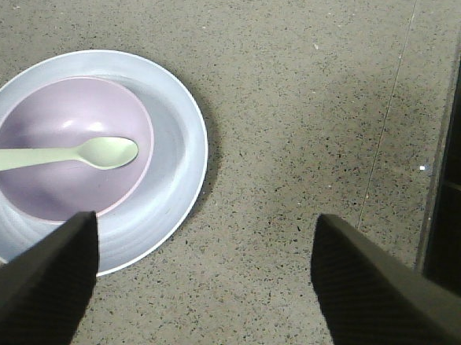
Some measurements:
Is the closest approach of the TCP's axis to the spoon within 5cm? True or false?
false
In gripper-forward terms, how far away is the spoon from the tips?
23.3cm
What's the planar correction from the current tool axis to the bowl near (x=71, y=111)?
12.8cm left and 3.5cm down
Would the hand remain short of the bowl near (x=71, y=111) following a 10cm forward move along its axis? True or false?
true
